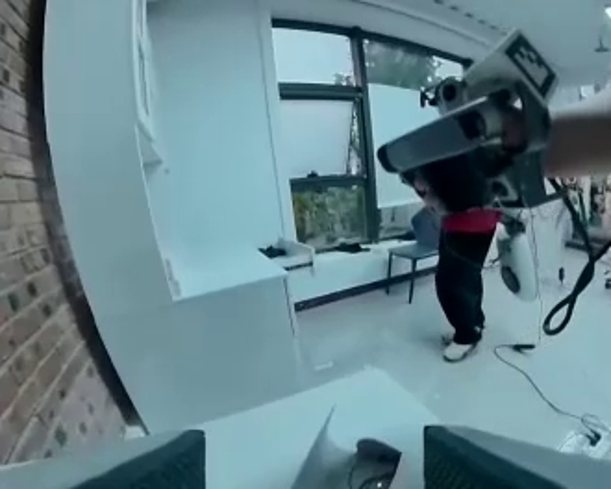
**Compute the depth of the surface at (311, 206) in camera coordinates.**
265.8cm

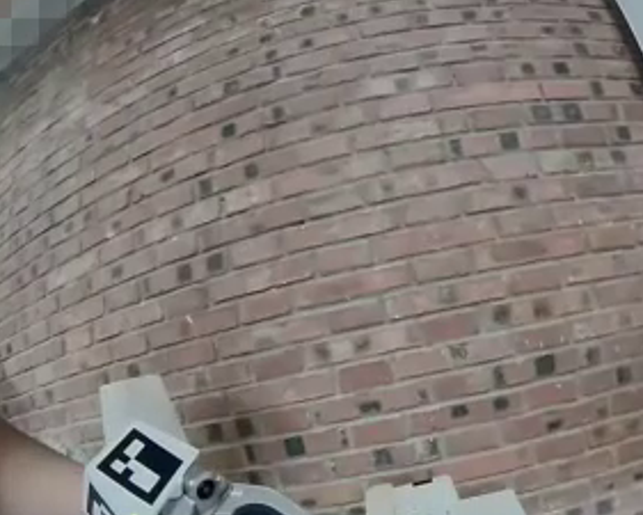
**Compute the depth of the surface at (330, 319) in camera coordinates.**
68.2cm

